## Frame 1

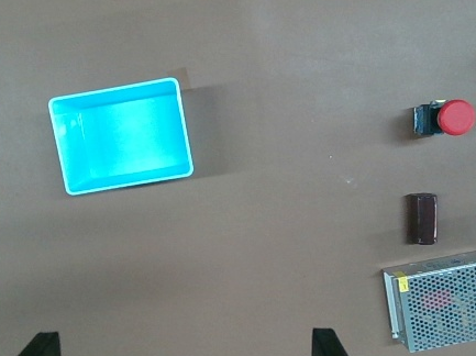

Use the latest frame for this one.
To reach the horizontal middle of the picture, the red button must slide left.
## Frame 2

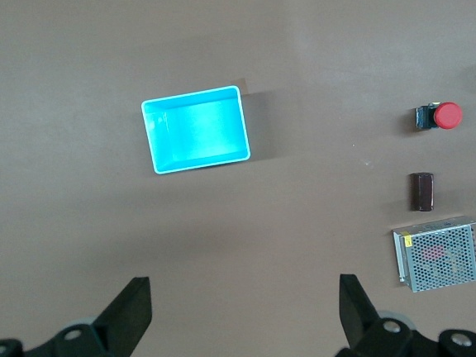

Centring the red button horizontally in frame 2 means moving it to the left.
